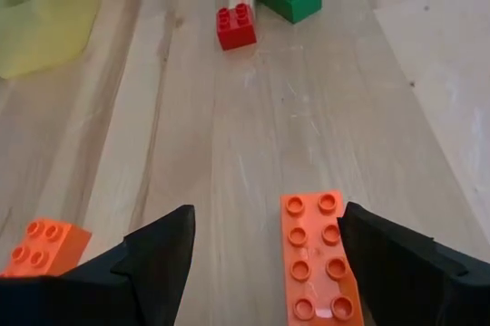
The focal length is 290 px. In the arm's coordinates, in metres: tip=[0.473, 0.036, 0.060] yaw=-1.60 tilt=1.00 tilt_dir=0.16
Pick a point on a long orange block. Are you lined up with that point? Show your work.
Long orange block: at (319, 258)
Spot straight below the gripper: (287, 249)
Gap right in the image ≈ 0.014 m
Gap up in the image ≈ -0.005 m
Image right, in the arm's axes = (cos(yaw), sin(yaw)) = (cos(-1.60), sin(-1.60)) = (-0.029, -1.000)
Image up, in the arm's axes = (-sin(yaw), cos(yaw)) = (1.000, -0.029)
Move = gap right · image right + gap up · image up = 0.014 · (-0.029, -1.000) + (-0.005) · (1.000, -0.029) = (-0.005, -0.014) m
New position = tip + move = (0.473, 0.036) + (-0.005, -0.014) = (0.468, 0.022) m
Length of the move = √((-0.005)² + (-0.014)²) = 0.015 m
Lined up (within 0.02 m)? 0.015 < 0.02, so yes
